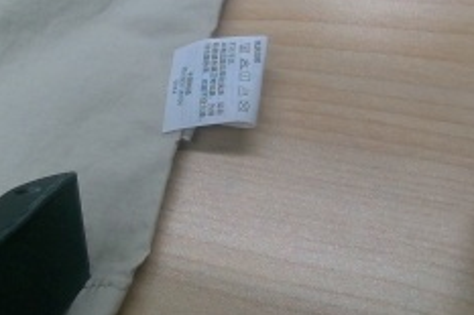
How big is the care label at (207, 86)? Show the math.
Actual size: about 2.5 cm
Edges: (169, 86), (261, 86)
Size in pixels = 261 - 169 = 92 px
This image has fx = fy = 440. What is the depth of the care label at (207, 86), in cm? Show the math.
Depth = focal length * actual size / size in pixels = 440 * 2.5 / 92 = 12.0 cm
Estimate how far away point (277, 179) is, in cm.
11.2
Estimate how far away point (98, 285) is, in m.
0.102
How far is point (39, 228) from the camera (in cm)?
7.2
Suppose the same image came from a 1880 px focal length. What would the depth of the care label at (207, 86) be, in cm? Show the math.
Depth = focal length * actual size / size in pixels = 1880 * 2.5 / 92 = 51.1 cm
